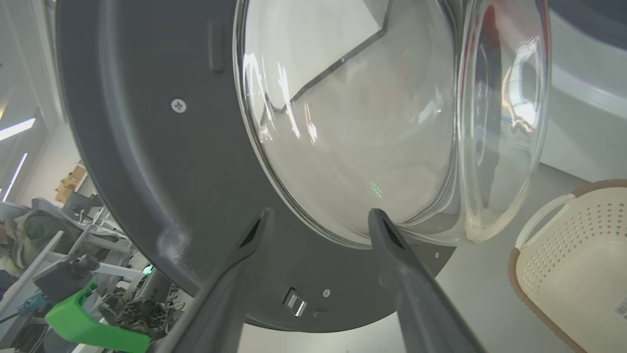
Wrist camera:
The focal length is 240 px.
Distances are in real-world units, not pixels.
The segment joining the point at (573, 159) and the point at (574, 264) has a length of 19 cm.
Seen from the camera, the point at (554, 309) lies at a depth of 33 cm.
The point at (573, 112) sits 33 cm from the camera.
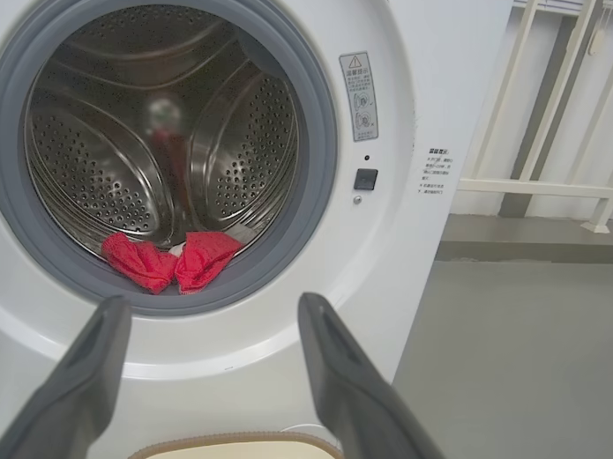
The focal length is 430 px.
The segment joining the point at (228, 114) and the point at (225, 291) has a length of 38 cm.
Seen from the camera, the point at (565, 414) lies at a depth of 92 cm.
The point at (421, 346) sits 105 cm from the camera.
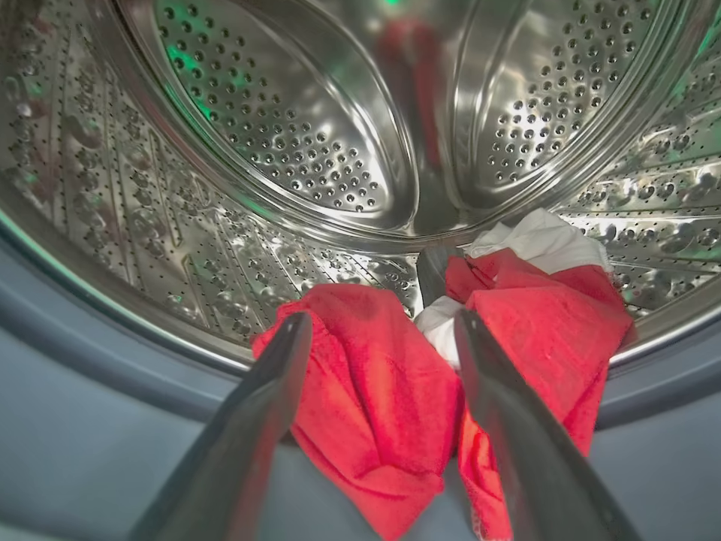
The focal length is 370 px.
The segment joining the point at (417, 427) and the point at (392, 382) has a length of 2 cm.
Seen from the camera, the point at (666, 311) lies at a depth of 13 cm.
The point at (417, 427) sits 14 cm from the camera.
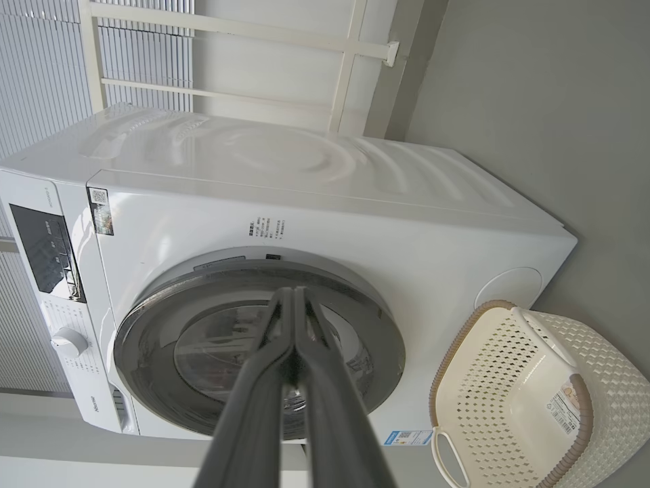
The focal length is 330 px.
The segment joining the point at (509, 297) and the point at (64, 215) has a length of 68 cm.
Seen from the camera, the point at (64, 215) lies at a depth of 40 cm.
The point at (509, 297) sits 57 cm from the camera.
